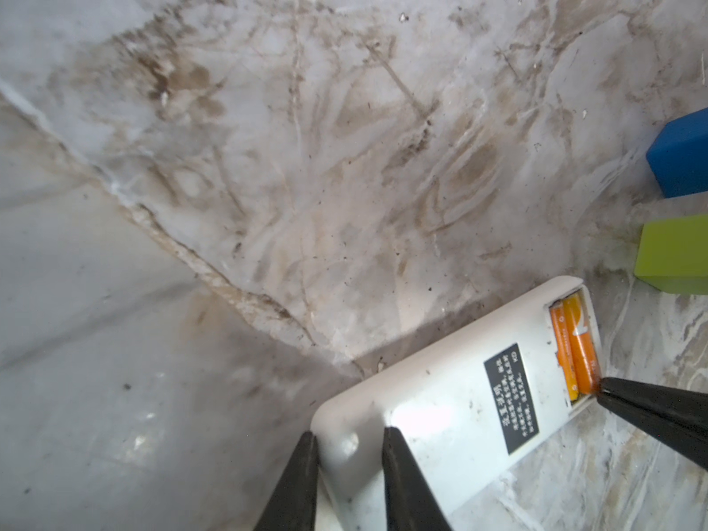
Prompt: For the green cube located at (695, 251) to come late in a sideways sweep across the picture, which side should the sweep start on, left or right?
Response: left

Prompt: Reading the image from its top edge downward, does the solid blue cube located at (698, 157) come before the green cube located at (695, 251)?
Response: yes

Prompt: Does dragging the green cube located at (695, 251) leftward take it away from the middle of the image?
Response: no

